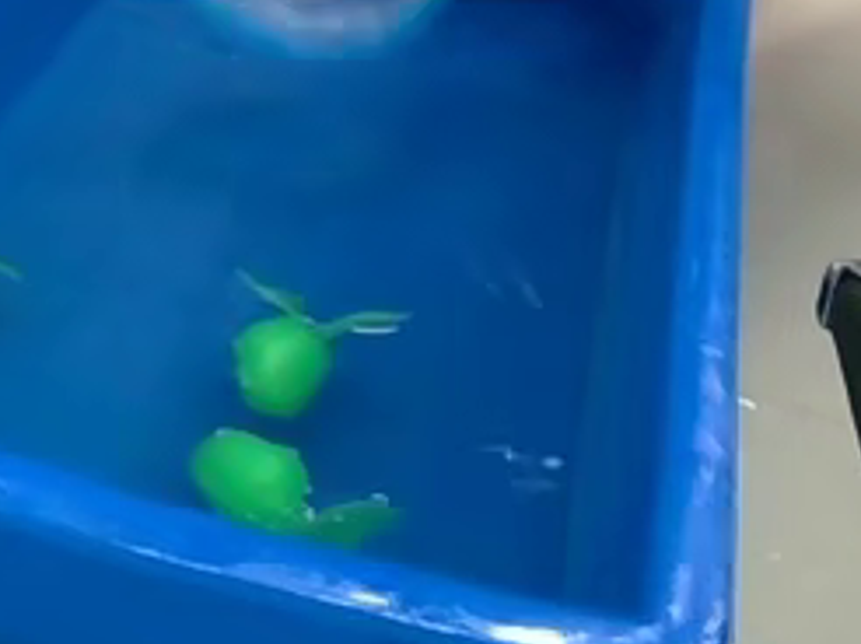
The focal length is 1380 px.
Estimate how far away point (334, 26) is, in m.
0.34
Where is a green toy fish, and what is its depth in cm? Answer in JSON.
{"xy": [253, 474], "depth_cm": 21.8}
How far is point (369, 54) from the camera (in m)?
0.35
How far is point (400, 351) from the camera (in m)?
0.26
